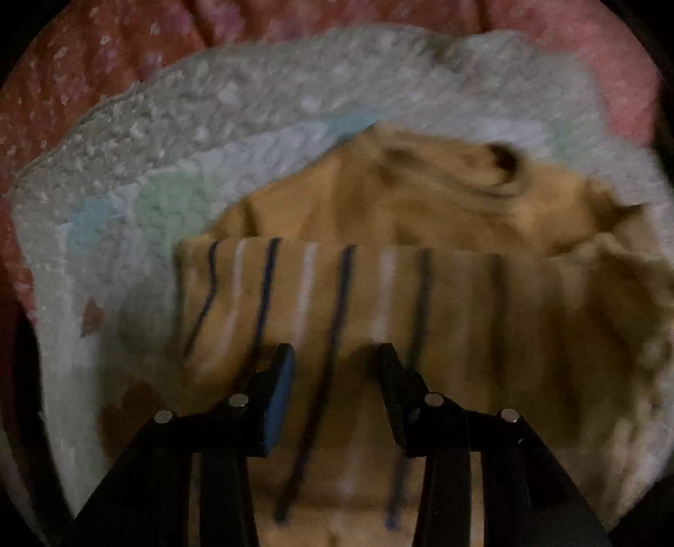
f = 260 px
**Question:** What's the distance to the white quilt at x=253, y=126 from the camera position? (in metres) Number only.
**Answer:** 0.169

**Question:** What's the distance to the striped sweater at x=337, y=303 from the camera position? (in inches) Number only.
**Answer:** 5.1

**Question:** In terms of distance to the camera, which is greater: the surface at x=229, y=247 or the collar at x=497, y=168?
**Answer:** collar at x=497, y=168

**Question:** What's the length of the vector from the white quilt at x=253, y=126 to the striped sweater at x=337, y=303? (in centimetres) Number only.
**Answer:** 15.2

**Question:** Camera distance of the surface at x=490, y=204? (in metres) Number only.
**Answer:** 0.164

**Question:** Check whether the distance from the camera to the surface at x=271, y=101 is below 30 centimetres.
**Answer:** yes

